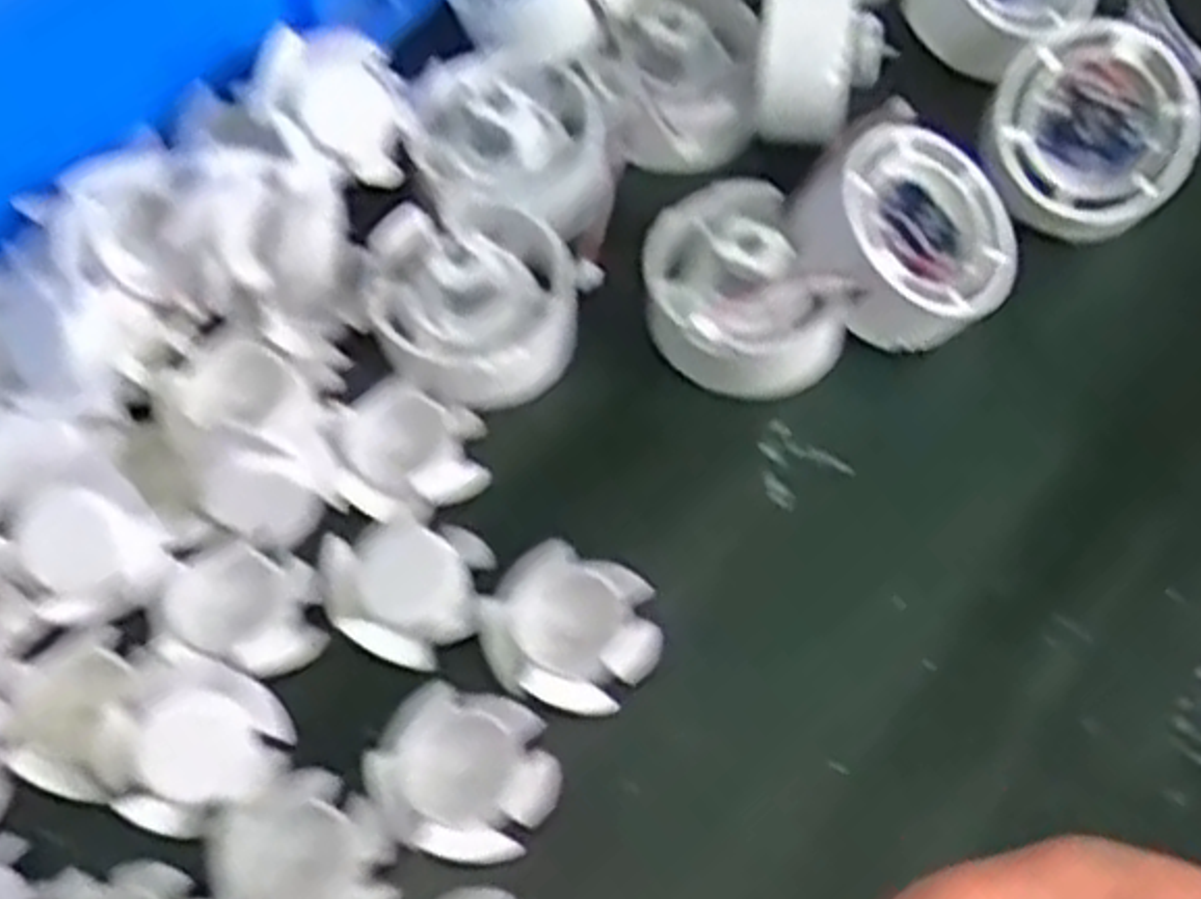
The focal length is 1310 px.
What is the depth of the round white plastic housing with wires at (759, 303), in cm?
36.3
